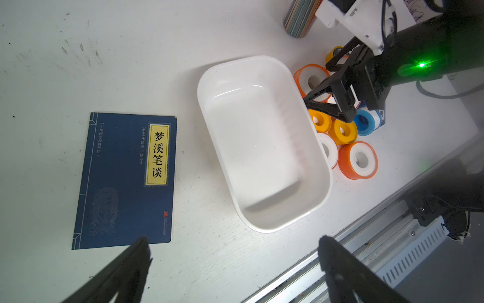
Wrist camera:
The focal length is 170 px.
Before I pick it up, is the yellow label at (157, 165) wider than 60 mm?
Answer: Nope.
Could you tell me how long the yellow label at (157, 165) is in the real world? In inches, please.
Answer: 3.6 in.
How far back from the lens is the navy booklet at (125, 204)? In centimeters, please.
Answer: 24.8 cm.
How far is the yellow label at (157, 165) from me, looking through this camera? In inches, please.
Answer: 10.5 in.
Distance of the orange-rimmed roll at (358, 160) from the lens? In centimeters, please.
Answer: 34.7 cm.
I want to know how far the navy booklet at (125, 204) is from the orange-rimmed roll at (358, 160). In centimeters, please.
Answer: 42.8 cm.
